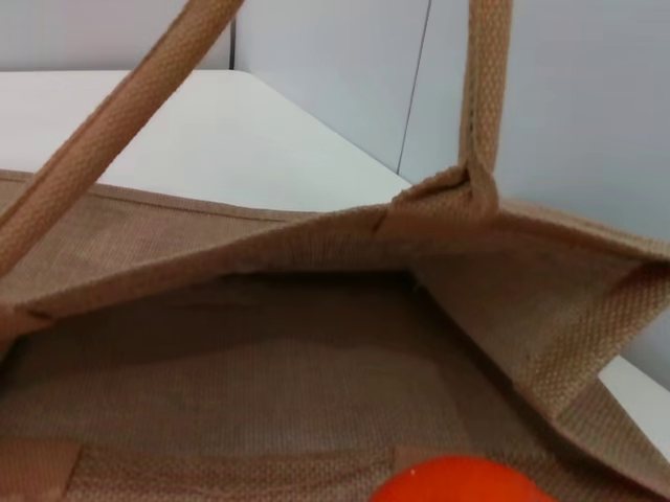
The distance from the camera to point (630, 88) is 37 cm.
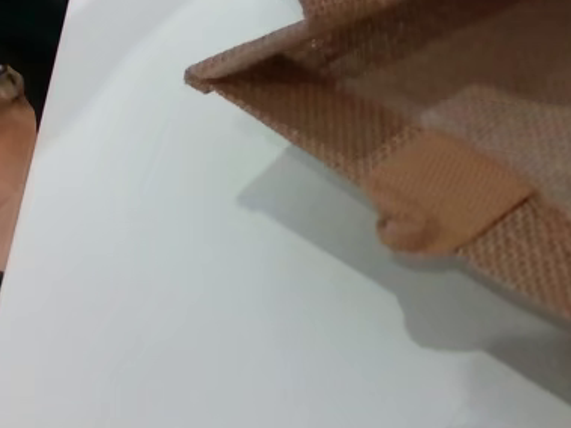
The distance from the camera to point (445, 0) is 29 cm.
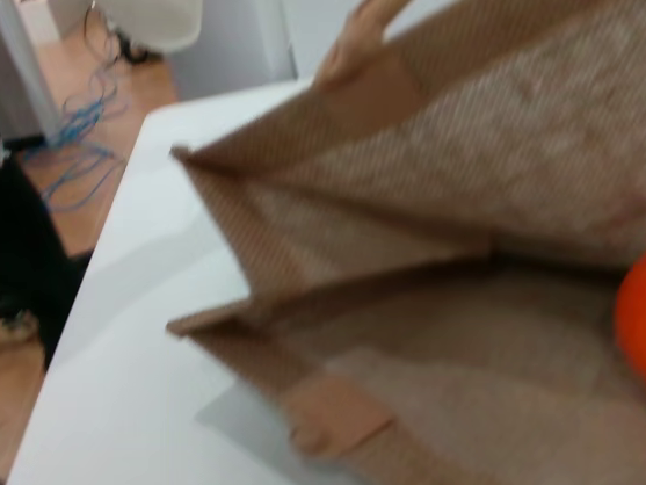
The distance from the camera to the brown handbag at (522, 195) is 27 cm.
